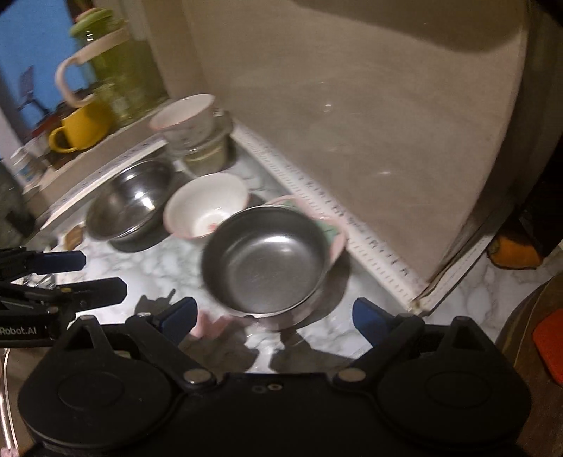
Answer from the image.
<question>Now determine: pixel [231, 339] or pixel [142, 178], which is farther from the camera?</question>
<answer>Pixel [142, 178] lies farther out.</answer>
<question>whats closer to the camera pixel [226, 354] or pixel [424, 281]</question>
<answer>Pixel [424, 281] is the nearer one.</answer>
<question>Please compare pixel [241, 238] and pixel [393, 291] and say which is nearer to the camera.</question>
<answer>It looks like pixel [393, 291] is nearer.</answer>
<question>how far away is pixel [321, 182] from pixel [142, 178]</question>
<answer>My estimate is 34.2 cm.</answer>
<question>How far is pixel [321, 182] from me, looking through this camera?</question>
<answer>Roughly 27.8 cm.</answer>
